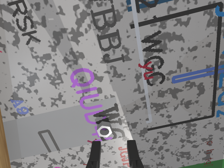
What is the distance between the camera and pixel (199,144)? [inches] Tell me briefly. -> About 5.6 in from the camera.
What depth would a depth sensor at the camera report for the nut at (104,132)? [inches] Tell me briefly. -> Depth: 5.0 in.
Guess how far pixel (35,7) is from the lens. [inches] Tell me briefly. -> Maybe 3.5 in.
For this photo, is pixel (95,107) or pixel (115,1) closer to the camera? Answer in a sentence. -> Pixel (115,1) is closer to the camera.
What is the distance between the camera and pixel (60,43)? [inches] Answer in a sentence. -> I'd say 3.9 in.
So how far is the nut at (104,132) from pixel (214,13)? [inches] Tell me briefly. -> Close to 5.2 in.
